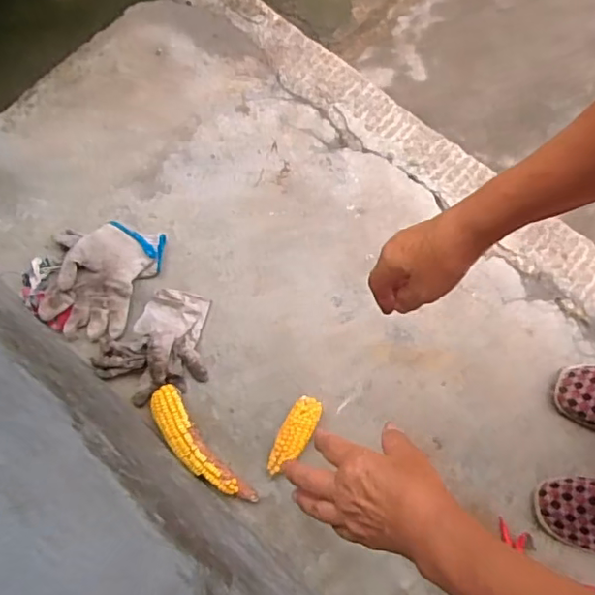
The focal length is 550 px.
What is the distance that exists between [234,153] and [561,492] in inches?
27.09

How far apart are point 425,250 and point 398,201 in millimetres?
480

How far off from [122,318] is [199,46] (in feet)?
1.641

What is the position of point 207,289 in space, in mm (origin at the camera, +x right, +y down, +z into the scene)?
(-135, -12, 829)

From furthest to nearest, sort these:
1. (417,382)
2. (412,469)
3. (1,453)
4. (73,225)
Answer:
(73,225)
(417,382)
(412,469)
(1,453)

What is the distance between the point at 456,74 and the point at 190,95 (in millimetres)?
1065

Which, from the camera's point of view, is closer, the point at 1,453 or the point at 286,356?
the point at 1,453

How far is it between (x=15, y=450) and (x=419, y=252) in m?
0.300

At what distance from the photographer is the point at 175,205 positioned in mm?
875

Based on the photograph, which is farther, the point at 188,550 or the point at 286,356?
the point at 286,356

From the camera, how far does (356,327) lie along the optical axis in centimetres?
80.9

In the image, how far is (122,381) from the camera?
77.6cm

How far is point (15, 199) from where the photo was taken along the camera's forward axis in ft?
2.907

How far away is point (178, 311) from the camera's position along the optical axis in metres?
0.808

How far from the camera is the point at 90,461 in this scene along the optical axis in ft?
1.435

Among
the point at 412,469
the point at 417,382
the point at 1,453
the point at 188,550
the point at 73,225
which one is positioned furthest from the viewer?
the point at 73,225

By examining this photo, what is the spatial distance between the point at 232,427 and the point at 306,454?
0.114 metres

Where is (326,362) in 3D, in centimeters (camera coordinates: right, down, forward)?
(4.1, 9.4, 79.4)

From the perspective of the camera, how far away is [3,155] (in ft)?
2.970

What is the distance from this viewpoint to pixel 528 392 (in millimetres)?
786

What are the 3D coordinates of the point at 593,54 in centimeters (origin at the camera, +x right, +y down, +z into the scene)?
(91.7, -75.2, 170.4)

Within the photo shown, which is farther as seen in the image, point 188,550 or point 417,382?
point 417,382

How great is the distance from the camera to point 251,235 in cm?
85.6
